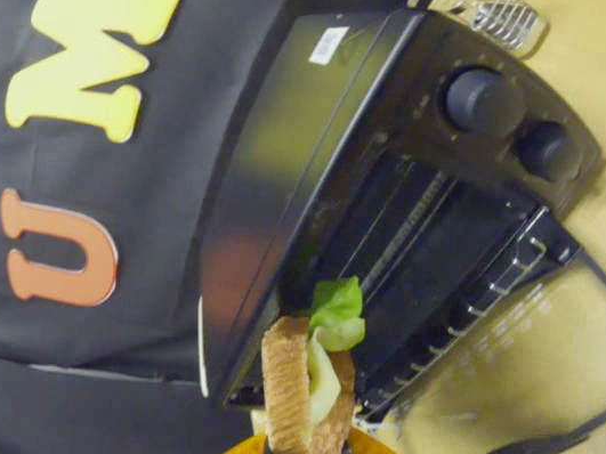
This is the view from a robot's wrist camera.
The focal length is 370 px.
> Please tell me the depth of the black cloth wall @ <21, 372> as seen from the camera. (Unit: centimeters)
It's about 70.4 cm away.
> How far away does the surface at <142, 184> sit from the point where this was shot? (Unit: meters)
Its depth is about 0.601 m.
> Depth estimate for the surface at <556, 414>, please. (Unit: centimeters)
It's roughly 17.7 cm from the lens.
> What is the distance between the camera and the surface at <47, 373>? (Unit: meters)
0.741 m.
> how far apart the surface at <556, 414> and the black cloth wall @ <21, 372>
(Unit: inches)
Around 44.6 in.
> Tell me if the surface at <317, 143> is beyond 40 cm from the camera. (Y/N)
N
